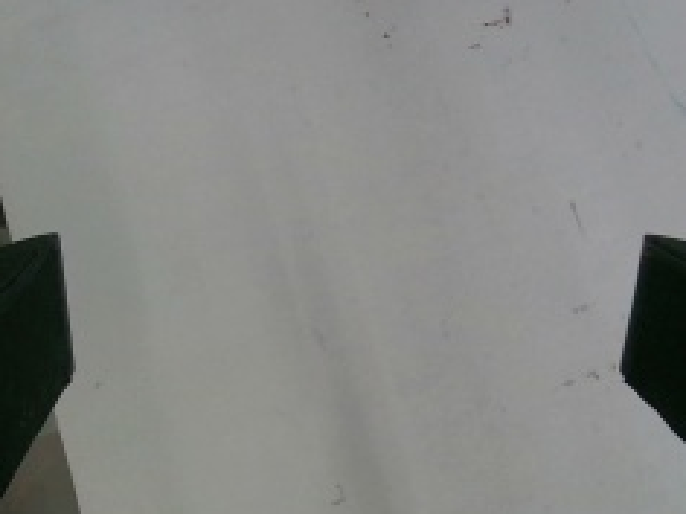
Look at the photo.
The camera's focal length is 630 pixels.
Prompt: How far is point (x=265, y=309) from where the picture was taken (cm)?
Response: The camera is 26.6 cm from point (x=265, y=309).

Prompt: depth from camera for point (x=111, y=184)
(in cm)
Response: 26.8 cm, roughly.

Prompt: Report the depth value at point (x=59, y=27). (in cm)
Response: Somewhere near 27.6 cm.

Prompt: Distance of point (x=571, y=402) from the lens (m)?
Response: About 0.270 m from the camera.

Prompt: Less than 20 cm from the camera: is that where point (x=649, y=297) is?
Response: Yes

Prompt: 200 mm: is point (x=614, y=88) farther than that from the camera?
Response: Yes

